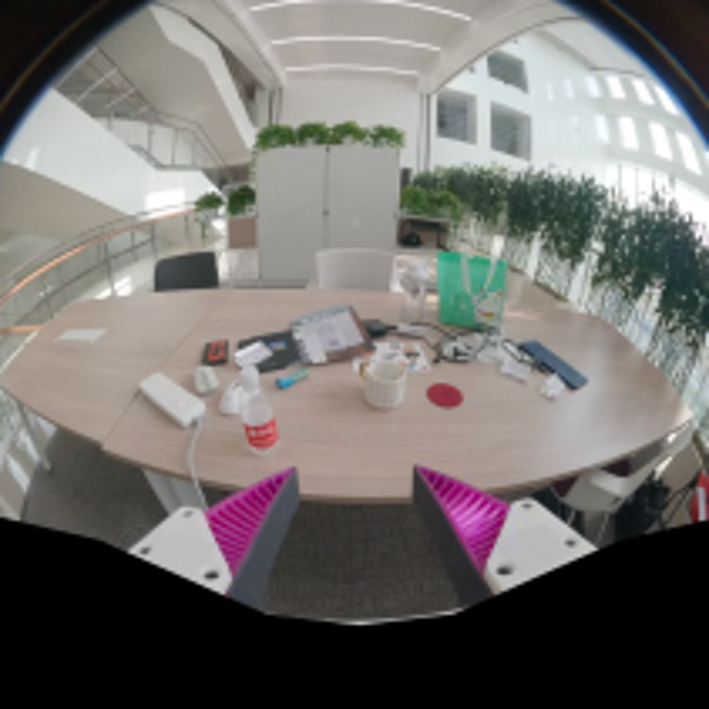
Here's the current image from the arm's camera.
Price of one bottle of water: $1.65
how far away is the white cabinet near <324, 213> from the camera in this shot
Answer in mm.
=> 2840
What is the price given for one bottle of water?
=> One bottle of water costs $1.65.
What is the depth value of the surface at <414, 529>, in mm?
=> 1055
Say the depth of the spot near <324, 334>. Answer in mm.
=> 854
Kindly provide the distance between the white cabinet near <324, 213> and the surface at <414, 529>. Answer in mm.
=> 2907
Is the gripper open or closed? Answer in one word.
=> Open
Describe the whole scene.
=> A wood-topped table in a bright, modern indoor space is scattered with everyday items and cables. Chairs stand around it, with a pale cabinet topped by plants behind and a row of tall greenery along the right. Two gripper fingers with magenta inner surfaces reach in from the bottom.
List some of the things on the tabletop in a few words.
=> Bottle, white cup, green bag, power strip, red disc, cables
